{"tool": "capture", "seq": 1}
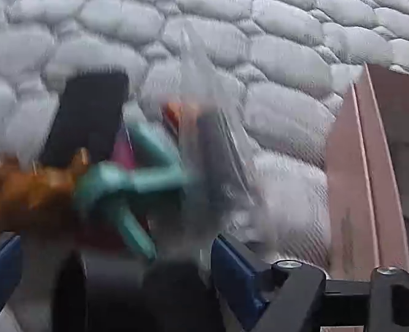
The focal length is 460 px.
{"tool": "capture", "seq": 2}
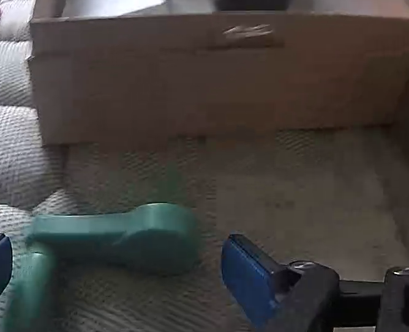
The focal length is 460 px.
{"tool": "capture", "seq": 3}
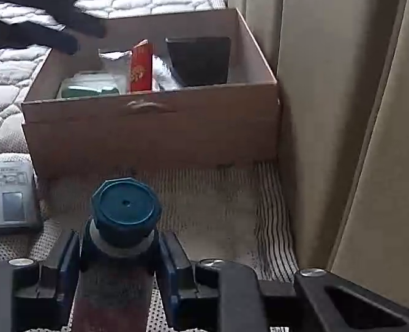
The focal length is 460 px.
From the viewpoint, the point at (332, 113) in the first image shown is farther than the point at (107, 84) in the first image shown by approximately 6.5 cm.
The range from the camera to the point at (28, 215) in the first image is 20.0 cm.
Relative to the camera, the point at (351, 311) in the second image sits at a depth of 9.1 cm.
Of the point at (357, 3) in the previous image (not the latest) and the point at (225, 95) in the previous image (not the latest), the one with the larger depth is the point at (357, 3) in the previous image (not the latest).
